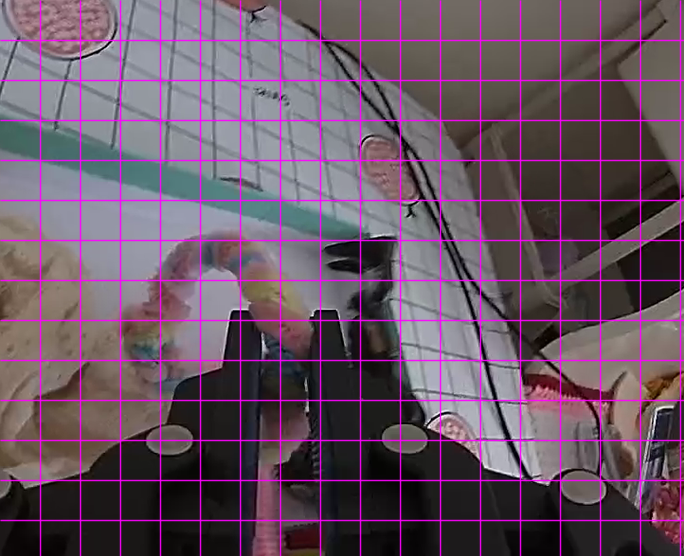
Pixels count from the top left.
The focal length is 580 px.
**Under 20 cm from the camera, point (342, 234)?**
No

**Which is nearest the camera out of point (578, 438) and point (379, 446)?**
Point (379, 446)

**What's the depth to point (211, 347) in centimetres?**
Around 23.9 cm

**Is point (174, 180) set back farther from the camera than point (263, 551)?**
Yes

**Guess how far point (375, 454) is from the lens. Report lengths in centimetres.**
Around 8.0 cm

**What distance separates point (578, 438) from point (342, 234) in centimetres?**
Around 33.1 cm

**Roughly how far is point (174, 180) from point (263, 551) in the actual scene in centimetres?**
Around 14.8 cm

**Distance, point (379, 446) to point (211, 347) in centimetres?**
Around 16.8 cm

